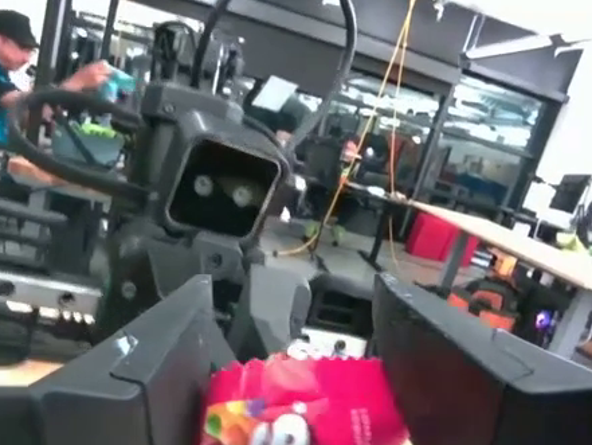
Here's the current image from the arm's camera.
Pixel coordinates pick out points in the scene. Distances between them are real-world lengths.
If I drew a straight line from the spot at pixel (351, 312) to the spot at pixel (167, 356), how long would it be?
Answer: 0.5 feet
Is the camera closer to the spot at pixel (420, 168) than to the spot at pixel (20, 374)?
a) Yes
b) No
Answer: b
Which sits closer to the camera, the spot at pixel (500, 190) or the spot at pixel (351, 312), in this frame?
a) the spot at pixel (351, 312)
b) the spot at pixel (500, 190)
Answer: a
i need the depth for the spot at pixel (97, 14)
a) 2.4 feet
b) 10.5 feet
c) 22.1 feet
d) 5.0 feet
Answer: b
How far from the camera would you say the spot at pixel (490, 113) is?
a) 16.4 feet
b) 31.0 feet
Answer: a
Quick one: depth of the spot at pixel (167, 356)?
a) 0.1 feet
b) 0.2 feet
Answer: b
